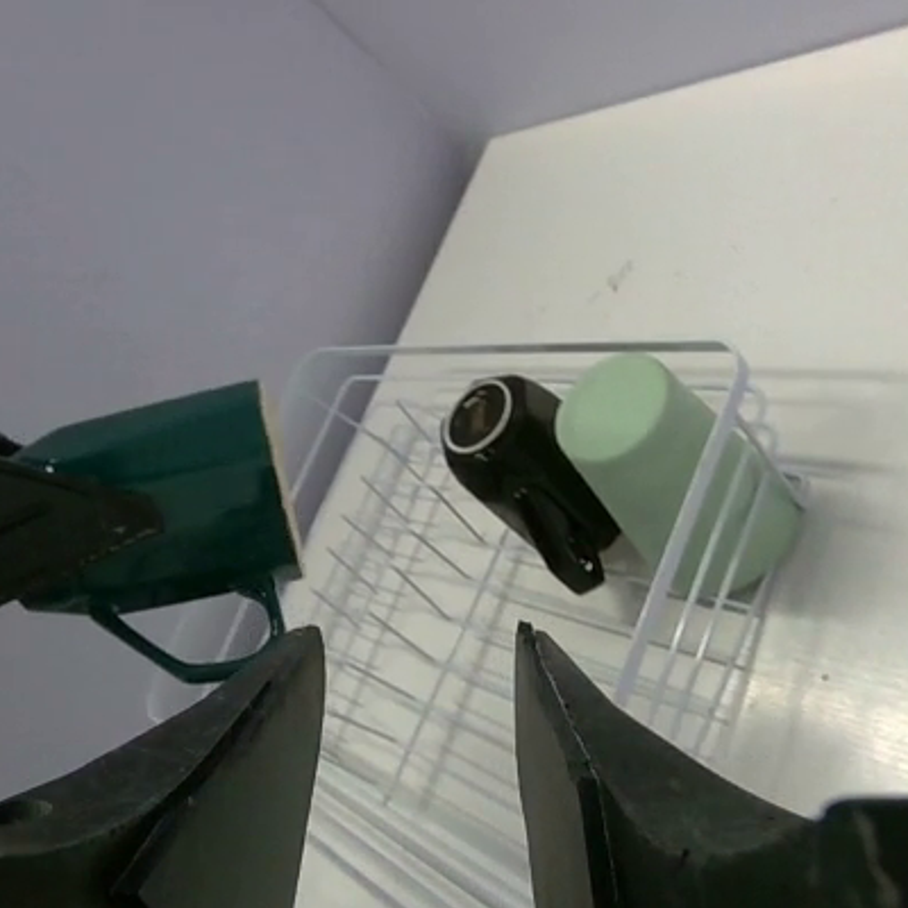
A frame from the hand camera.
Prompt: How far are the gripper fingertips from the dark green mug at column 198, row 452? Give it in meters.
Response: 0.202

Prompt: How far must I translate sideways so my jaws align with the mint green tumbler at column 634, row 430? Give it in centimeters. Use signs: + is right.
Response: +8.7

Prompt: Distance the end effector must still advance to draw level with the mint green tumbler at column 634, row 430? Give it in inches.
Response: 8.3

